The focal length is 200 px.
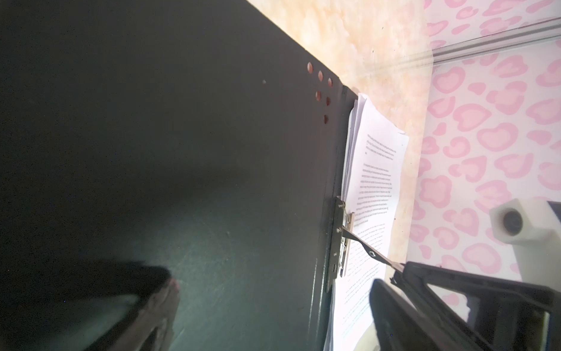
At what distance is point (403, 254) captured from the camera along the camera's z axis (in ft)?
1.882

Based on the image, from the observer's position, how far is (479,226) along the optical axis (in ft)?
1.845

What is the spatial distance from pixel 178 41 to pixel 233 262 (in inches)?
4.30

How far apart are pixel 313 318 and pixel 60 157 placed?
0.221 meters

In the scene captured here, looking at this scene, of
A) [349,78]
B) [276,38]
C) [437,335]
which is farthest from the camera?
[349,78]

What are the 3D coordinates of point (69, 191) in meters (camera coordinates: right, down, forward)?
(-0.070, 0.005, 0.064)

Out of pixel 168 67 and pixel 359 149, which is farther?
pixel 359 149

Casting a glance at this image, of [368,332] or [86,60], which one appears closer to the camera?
[86,60]

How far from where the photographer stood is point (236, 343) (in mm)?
127

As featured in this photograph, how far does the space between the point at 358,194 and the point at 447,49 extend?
0.630m

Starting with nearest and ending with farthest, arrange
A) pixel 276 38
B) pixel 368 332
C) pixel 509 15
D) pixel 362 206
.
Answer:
1. pixel 276 38
2. pixel 362 206
3. pixel 368 332
4. pixel 509 15

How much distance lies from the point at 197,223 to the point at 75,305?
4.9cm

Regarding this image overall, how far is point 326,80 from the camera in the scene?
17.8cm

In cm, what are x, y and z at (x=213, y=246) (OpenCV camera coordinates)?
(-3.7, 3.6, 10.7)

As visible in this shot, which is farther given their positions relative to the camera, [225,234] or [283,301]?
[283,301]

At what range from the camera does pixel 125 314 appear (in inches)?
3.12

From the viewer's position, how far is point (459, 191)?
59.2 centimetres

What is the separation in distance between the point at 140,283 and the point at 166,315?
0.055 feet

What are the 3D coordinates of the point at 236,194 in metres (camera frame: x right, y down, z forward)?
(-0.026, 0.010, 0.115)

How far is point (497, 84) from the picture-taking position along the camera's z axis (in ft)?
1.824

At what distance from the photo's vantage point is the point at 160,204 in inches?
3.35

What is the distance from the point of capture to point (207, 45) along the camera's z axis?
0.095 meters

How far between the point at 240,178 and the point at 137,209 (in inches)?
2.06
